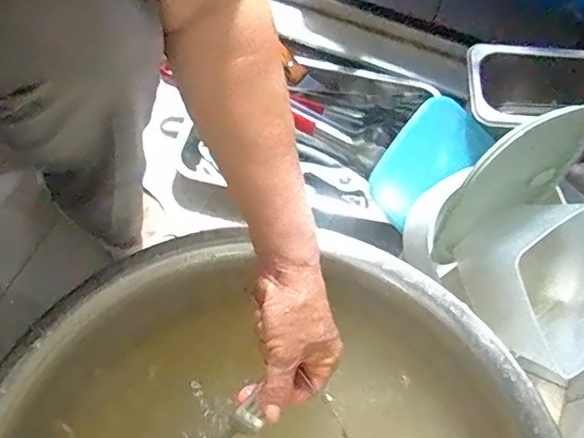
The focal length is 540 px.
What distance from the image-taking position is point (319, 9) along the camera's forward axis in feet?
2.481

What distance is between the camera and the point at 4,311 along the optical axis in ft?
2.016

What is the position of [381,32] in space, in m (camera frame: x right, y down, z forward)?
(0.122, -0.255, 0.728)

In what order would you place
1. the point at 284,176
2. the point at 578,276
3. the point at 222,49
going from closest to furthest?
the point at 222,49
the point at 284,176
the point at 578,276

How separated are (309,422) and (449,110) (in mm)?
343

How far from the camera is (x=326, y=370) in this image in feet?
1.425

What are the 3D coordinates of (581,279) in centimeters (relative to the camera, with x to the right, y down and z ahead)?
(28.2, 5.8, 52.6)

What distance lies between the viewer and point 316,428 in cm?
47.4

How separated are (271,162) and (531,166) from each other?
26.7 cm

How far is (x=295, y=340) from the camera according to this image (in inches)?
16.17

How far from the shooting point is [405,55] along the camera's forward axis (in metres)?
0.707

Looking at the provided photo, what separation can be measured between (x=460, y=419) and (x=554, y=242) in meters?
0.199

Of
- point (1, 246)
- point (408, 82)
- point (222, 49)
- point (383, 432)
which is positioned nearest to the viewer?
point (222, 49)

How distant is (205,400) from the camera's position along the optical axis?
48.9cm

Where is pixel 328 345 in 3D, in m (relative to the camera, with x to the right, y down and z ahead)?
(0.029, 0.099, 0.425)

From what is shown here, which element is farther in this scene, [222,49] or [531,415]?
[531,415]

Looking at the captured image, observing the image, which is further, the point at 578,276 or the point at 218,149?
the point at 578,276

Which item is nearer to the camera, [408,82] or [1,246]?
[1,246]

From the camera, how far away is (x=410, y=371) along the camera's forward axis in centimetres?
48.8

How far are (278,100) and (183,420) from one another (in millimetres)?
297

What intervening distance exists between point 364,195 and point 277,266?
0.790 ft

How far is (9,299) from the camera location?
618 mm

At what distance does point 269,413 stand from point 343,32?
1.734ft
